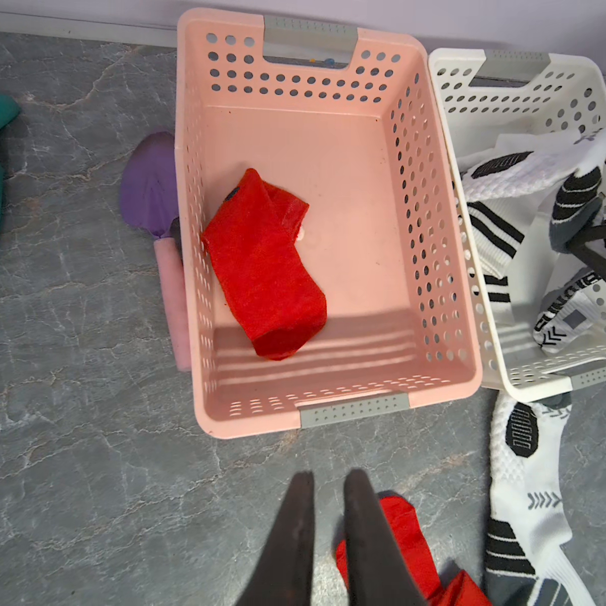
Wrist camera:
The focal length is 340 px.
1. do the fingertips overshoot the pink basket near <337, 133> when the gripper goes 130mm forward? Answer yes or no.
No
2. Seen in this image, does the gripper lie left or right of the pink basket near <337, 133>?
Left
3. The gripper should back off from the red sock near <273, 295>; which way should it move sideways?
Right
